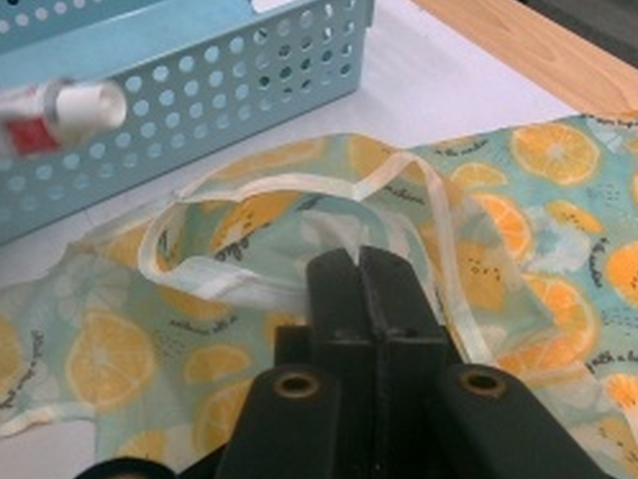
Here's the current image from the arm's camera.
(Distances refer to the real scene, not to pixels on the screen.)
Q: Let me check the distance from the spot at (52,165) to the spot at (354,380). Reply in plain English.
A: In the real scene, the spot at (52,165) and the spot at (354,380) are separated by 26.0 centimetres, point to point.
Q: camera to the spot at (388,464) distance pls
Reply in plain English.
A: The camera sees the spot at (388,464) at a depth of 8.0 centimetres.
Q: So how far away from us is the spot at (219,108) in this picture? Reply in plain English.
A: From the lens, the spot at (219,108) is about 32.7 centimetres away.
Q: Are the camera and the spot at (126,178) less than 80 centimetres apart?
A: Yes
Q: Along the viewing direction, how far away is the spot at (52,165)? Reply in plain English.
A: The distance between the lens and the spot at (52,165) is 28.8 centimetres.
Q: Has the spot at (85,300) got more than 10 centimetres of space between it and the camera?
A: Yes
